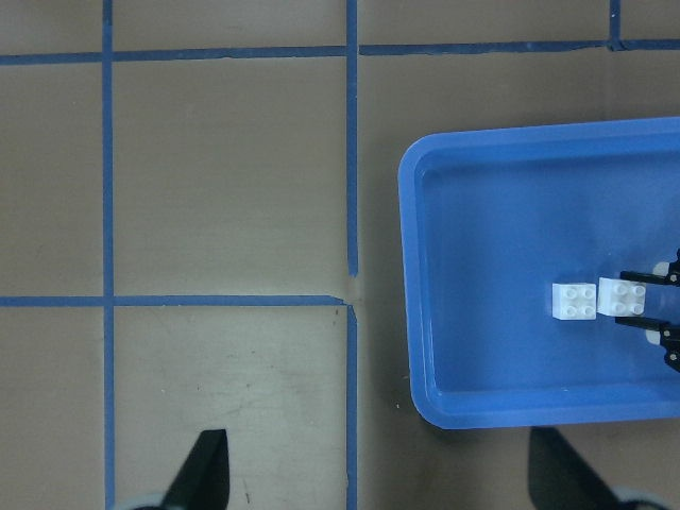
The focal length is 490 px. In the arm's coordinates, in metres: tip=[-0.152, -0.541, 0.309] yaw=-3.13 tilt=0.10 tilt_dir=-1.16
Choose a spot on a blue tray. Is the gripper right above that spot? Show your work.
Blue tray: pixel (513, 211)
Going straight down, the gripper lands at: (368, 310)
Offset right in the picture ~ 0.138 m
Offset up in the picture ~ 0.093 m
Picture right, in the arm's axes = (cos(yaw), sin(yaw)) = (cos(-3.13), sin(-3.13)) = (-1.000, -0.012)
Picture up, in the arm's axes = (-sin(yaw), cos(yaw)) = (0.012, -1.000)
Move = offset right * picture right + offset up * picture up = 0.138 * (-1.000, -0.012) + 0.093 * (0.012, -1.000) = (-0.137, -0.095) m
Target = tip + move = (-0.152, -0.541) + (-0.137, -0.095) = (-0.289, -0.636) m
Distance to move = sqrt((-0.137)**2 + (-0.095)**2) = 0.167 m
Lined up (within 0.02 m)? 0.167 >= 0.02, so no
